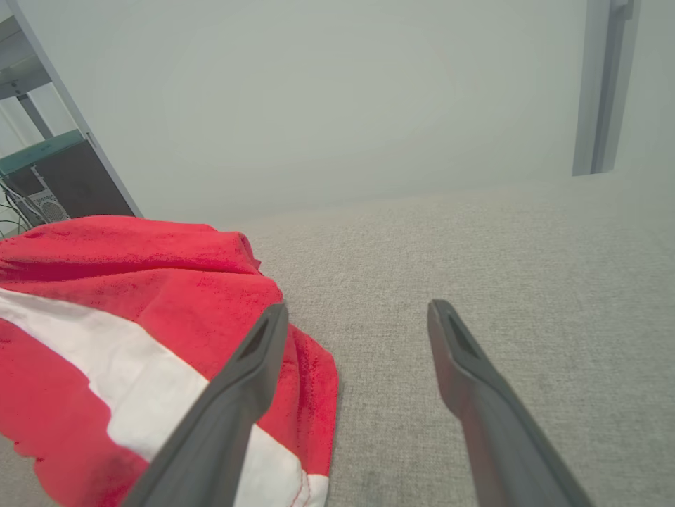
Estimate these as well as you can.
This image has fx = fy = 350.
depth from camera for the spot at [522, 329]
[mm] 180 mm
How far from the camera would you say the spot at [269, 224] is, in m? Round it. 0.41 m
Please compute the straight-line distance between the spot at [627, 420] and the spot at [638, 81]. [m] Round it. 0.60 m
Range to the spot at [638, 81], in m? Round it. 0.51 m
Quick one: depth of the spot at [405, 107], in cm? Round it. 61 cm
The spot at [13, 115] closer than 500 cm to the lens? yes
